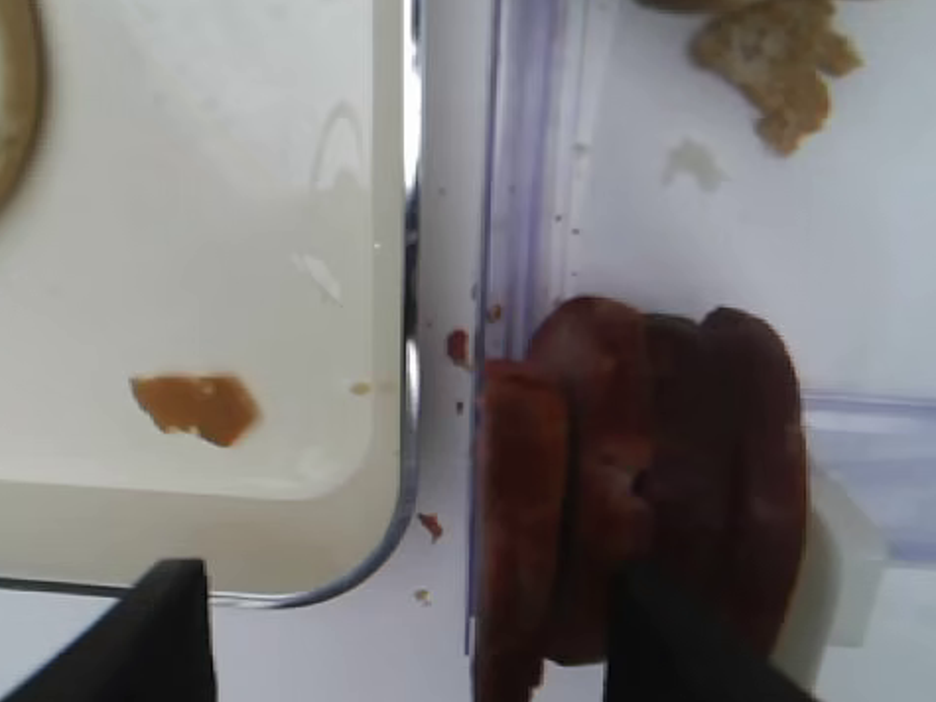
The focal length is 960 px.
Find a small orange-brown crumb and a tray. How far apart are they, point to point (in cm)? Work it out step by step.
Small orange-brown crumb: at (194, 405), depth: about 19.8 cm
Tray: at (172, 501), depth: about 20.6 cm
Difference in the image plane: about 2.2 cm
Depth difference = 20.6 - 19.8 = 0.8 cm
Total distance = sqrt(difference in the image plane^2 + depth difference^2) = sqrt(2.2^2 + 0.8^2) = 2.3 cm
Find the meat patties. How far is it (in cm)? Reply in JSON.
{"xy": [637, 507], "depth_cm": 13.4}
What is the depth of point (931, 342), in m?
0.18
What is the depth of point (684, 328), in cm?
15.1
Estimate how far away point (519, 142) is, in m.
0.17
